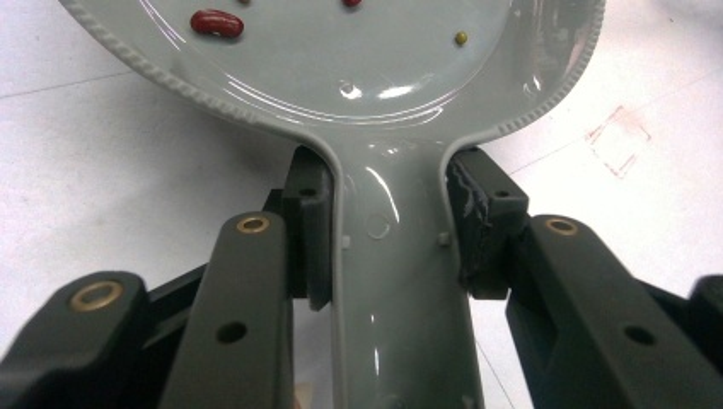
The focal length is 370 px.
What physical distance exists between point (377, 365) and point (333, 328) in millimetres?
12

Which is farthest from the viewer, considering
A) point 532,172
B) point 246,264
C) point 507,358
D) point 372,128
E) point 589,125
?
point 589,125

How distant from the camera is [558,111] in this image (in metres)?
0.187

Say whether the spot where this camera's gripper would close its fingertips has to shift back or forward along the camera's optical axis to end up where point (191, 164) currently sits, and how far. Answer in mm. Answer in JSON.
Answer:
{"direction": "forward", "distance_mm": 18}

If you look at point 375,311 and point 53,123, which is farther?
point 53,123

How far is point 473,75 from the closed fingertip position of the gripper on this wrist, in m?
0.050

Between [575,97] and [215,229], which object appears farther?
[575,97]

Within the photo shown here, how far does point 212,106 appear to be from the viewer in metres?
0.076

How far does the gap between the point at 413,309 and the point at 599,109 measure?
181 millimetres

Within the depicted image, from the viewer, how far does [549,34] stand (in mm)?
111

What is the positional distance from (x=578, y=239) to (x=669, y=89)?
225 millimetres

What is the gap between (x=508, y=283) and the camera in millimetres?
78

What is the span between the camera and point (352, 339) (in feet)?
0.254

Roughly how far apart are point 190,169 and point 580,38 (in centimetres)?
12.7

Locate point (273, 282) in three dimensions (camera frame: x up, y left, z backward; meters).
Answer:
(-0.012, 0.014, -0.057)

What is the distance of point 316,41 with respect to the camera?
110mm

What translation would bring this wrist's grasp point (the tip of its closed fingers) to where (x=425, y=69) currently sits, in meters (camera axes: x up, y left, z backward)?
(0.039, -0.016, -0.010)

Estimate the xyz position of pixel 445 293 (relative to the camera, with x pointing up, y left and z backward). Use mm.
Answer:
(-19, -18, -81)

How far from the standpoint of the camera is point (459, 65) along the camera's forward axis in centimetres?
12.1

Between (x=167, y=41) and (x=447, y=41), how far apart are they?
3.33 inches

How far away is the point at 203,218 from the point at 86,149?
0.141 feet

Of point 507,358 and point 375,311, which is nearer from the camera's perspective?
point 375,311

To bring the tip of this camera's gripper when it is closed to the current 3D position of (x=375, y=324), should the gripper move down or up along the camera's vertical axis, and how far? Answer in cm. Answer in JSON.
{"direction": "down", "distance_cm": 3.0}

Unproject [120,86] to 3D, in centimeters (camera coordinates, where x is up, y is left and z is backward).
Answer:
(4.1, 8.4, -12.8)

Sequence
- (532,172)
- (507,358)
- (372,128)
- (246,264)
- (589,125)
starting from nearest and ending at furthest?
(246,264) < (372,128) < (507,358) < (532,172) < (589,125)

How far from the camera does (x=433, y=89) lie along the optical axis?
0.381ft

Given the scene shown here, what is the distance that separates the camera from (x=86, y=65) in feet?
0.415
